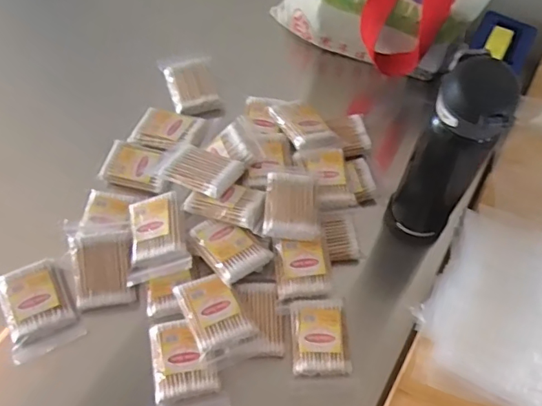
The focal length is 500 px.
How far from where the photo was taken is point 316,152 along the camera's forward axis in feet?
1.866

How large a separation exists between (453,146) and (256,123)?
25.0 cm

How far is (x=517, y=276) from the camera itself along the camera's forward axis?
1.438 ft

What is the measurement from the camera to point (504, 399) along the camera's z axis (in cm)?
39.2

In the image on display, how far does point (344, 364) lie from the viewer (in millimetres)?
459

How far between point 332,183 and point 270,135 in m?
0.093

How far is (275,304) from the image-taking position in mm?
488

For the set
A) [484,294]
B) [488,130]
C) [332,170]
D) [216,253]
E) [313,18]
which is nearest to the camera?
[488,130]

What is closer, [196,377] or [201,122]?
[196,377]

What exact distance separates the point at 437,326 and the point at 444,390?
0.178ft

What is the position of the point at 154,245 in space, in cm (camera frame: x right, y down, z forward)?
(-11.6, 4.4, 50.8)

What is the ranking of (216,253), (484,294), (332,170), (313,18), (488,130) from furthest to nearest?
(313,18) > (332,170) > (216,253) > (484,294) > (488,130)

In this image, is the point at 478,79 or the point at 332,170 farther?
the point at 332,170

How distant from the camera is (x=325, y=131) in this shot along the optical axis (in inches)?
22.85

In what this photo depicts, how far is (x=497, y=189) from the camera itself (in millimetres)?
518

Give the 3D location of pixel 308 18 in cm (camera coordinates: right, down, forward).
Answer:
(4.9, -23.3, 66.3)

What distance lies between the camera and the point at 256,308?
1.602ft

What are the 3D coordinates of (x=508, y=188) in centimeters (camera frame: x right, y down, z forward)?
(25.1, -1.6, 51.7)

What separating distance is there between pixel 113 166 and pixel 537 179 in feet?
1.500

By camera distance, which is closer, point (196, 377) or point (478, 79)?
point (478, 79)

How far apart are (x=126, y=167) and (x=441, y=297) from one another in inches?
14.35

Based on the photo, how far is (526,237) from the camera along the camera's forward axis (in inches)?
18.51

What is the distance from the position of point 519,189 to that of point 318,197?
0.696 feet
